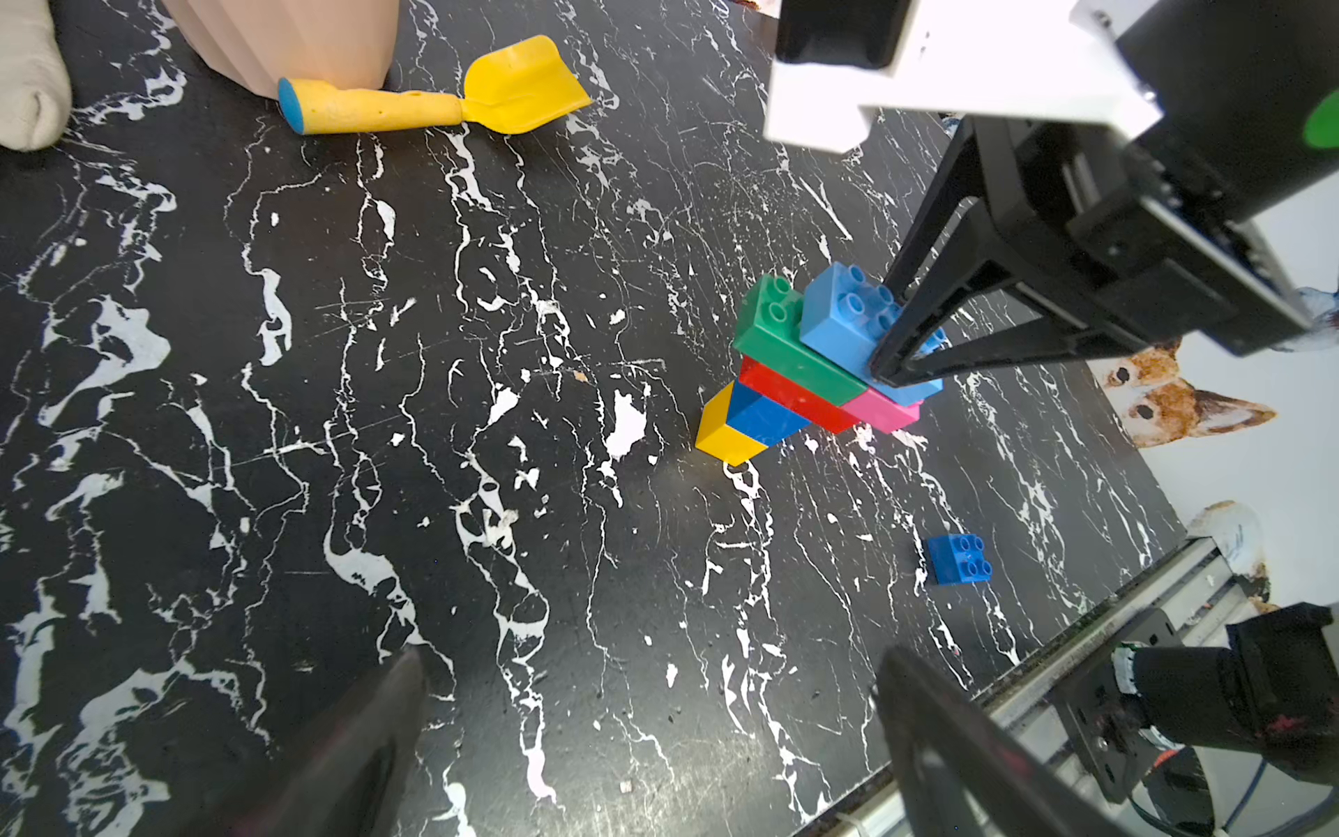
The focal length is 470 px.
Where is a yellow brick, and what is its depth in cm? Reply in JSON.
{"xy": [722, 440], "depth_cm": 29.3}
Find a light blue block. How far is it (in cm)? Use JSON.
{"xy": [848, 315], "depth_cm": 19.3}
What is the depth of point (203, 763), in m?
0.168
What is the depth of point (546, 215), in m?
0.327
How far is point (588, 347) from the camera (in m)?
0.300
